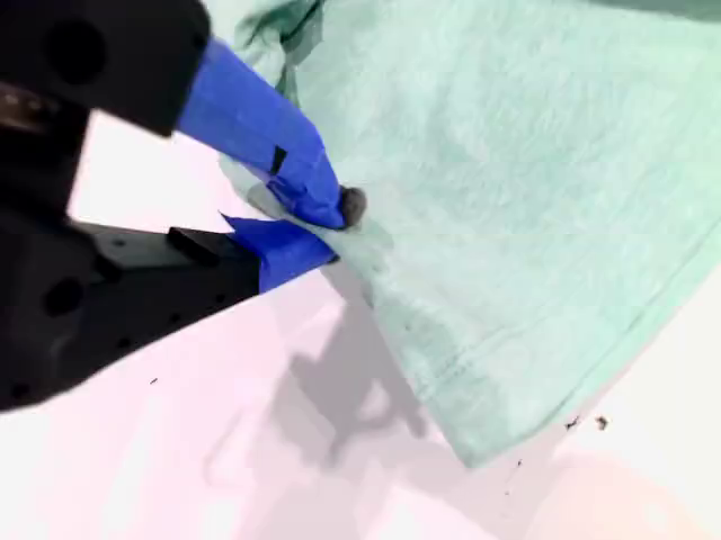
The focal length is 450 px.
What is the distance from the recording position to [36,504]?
21.6cm

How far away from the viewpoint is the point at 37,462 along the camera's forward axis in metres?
0.220
